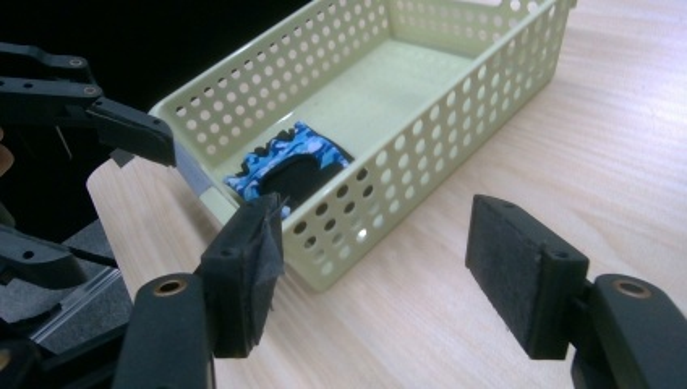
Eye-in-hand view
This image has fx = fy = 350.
distance camera the surface at (598, 200)
I need it in inches.
=> 8.6 inches.
At what distance from the camera does the perforated basket seen at (452, 128) appear? I need it in inches.
=> 9.0 inches.
I'm wondering how far the perforated basket seen at (452, 128) is from the blue camouflage pouch seen at (290, 161). I need it in inches.
=> 5.1 inches.
Please give distance of the surface at (598, 200) from the surface at (143, 143). I need it in inches.
=> 10.5 inches.
So which is further, the blue camouflage pouch seen at (290, 161) or the surface at (143, 143)?
=> The blue camouflage pouch seen at (290, 161).
Distance of the surface at (93, 29) from the lens? I need it in inches.
=> 35.9 inches.
how far behind the surface at (435, 346), depth-wise, is the surface at (494, 72)? I need it in inches.
=> 1.2 inches.
Compute the depth of the surface at (582, 170) in camera coordinates. I need it in inches.
=> 9.3 inches.
